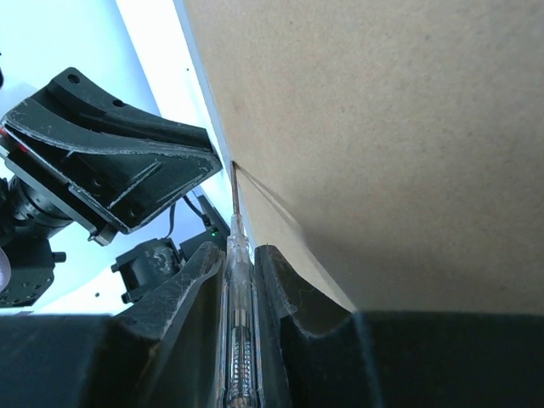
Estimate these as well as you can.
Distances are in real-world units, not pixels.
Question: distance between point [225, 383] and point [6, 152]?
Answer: 0.205 metres

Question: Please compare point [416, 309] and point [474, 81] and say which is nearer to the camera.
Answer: point [474, 81]

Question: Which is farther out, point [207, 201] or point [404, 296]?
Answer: point [207, 201]

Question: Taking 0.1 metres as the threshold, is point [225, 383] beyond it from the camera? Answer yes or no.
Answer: no

